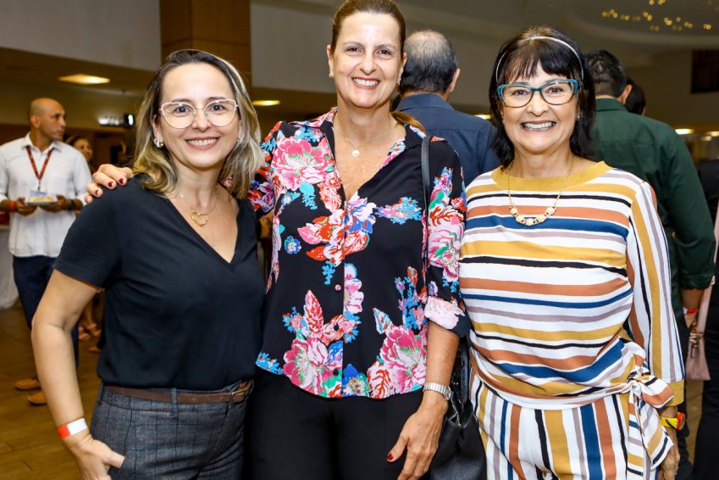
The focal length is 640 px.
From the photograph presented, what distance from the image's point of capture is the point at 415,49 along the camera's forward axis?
2607mm

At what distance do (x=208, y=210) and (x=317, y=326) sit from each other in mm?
415

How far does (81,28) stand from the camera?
730cm

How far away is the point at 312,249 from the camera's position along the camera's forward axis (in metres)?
1.54

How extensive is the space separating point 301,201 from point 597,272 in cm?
72

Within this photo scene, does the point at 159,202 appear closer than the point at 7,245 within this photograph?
Yes

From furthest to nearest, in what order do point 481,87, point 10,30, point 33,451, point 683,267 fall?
point 481,87 → point 10,30 → point 33,451 → point 683,267

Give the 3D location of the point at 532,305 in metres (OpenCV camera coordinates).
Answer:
(0.40, 0.15, 1.47)

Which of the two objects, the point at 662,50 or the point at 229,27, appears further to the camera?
the point at 662,50

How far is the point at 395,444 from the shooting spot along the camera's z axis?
1.53 m

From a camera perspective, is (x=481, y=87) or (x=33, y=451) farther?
(x=481, y=87)

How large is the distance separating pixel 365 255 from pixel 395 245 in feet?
0.25

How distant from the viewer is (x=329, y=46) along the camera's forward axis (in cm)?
176

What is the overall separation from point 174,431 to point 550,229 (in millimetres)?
990

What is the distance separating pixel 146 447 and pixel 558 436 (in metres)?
0.95

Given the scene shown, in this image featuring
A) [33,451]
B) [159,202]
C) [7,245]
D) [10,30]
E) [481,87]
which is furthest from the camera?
[481,87]

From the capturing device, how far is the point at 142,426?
146cm

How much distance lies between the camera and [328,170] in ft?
5.28

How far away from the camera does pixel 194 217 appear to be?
5.20 feet

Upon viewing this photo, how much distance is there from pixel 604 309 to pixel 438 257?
40 centimetres

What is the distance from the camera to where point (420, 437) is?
152cm

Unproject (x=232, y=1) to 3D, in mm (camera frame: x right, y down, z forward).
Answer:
(-1347, -2531, 6800)

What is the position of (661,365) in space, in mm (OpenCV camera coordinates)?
(737, 306, 1533)
